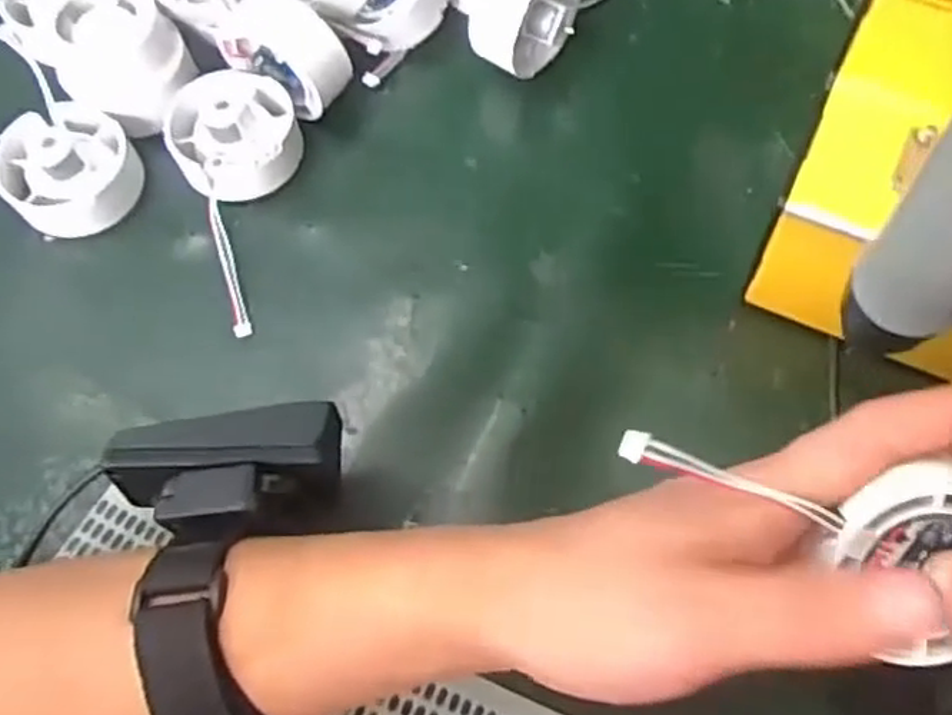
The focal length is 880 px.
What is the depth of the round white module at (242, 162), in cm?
38.1
